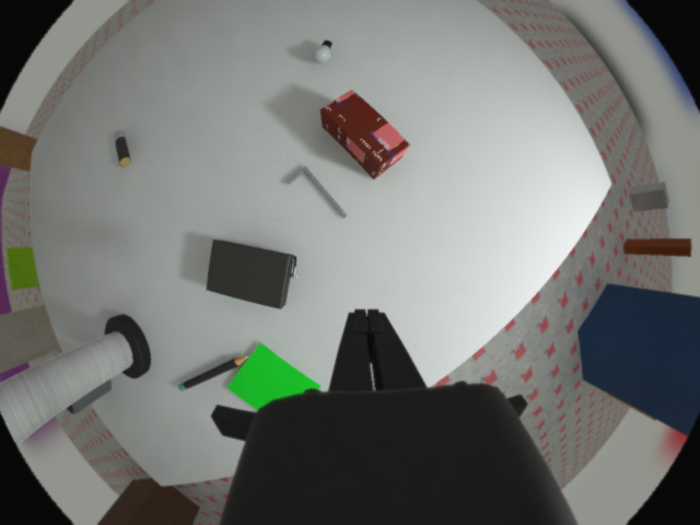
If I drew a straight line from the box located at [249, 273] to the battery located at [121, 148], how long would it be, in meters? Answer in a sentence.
The distance of the box located at [249, 273] from the battery located at [121, 148] is about 0.276 meters.
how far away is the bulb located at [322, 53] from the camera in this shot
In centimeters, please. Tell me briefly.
The bulb located at [322, 53] sits 19.3 centimeters from the camera.
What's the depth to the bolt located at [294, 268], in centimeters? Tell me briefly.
The depth of the bolt located at [294, 268] is 21.8 centimeters.
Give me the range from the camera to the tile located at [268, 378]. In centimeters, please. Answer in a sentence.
From the viewpoint of this photo, the tile located at [268, 378] is 22.2 centimeters away.
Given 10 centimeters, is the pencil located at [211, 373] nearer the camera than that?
No
